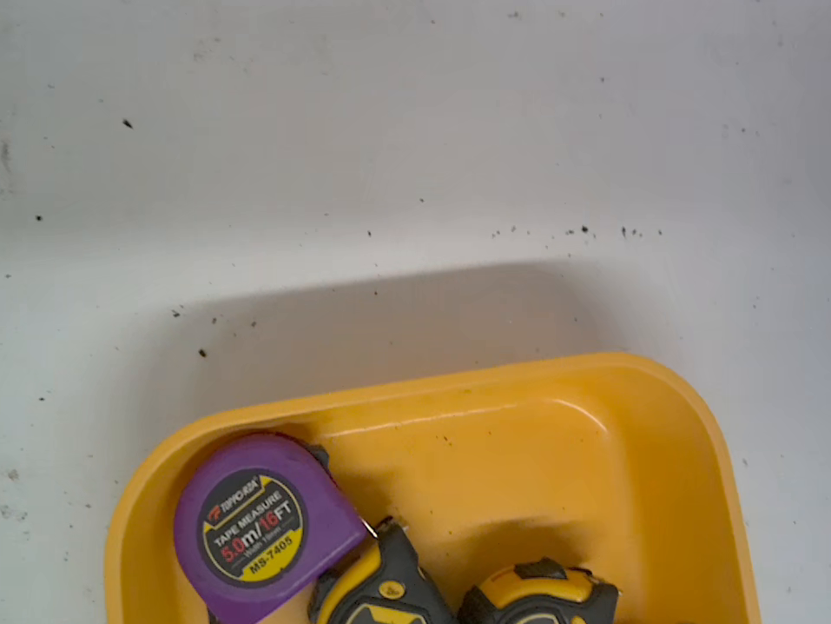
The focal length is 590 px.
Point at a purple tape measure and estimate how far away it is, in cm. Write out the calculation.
Position in the image: (269, 522)
Edge pixels: (186, 573), (327, 473)
Apparent span = sqrt((327 - 186)**2 + (573 - 473)**2) = 173 px
Real span ~ 6.7 cm
Distance = focal length * real span / apparent span = 590 * 6.7 / 173 = 22.8 cm
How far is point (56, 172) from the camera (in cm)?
28.2
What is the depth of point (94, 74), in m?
0.29
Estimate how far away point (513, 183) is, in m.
0.31
